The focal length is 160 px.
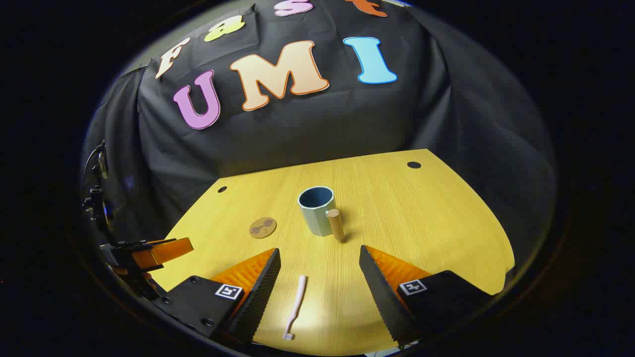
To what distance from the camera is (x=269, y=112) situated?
0.552m

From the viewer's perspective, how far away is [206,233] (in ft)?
1.333

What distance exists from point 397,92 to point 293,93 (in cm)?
40.7

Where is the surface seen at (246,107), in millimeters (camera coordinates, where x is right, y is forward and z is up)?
(-290, 528, 345)

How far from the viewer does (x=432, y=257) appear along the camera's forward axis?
21.1cm

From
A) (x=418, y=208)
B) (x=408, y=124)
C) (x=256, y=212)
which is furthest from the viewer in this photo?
(x=408, y=124)

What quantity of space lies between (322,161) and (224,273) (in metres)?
0.635

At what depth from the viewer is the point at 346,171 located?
570 mm

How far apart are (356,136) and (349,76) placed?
0.922 feet

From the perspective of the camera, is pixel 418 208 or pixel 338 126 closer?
pixel 418 208

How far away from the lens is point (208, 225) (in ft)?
1.436

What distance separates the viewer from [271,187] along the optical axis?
582mm

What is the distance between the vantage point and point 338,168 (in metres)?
0.602

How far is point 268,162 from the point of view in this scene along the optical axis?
0.694 metres

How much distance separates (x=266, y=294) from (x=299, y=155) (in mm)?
630

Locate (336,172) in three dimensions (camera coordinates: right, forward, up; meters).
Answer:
(0.066, 0.579, 0.041)

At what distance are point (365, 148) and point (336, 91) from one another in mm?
289

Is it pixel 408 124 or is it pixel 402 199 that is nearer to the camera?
pixel 402 199

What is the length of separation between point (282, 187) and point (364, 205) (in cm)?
31.0

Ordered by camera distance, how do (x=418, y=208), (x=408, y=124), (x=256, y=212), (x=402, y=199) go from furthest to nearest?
(x=408, y=124)
(x=256, y=212)
(x=402, y=199)
(x=418, y=208)

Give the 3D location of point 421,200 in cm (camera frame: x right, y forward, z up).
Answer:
(27.0, 35.1, -5.2)

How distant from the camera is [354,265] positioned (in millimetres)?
255

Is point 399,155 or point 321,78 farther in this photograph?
point 399,155
